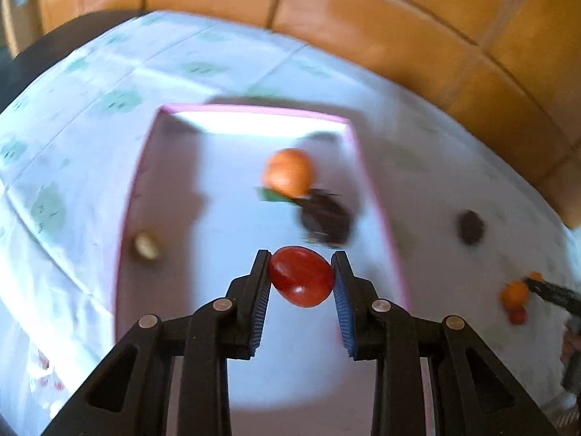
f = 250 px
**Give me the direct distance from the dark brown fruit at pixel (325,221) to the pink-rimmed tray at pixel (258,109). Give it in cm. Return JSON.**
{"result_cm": 12.8}

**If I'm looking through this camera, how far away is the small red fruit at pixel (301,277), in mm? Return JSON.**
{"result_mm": 98}

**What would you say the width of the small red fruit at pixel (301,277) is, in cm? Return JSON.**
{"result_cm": 3.0}

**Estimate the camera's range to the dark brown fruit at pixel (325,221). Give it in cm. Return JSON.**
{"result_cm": 16.9}

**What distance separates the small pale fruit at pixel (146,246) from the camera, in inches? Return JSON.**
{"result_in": 5.3}

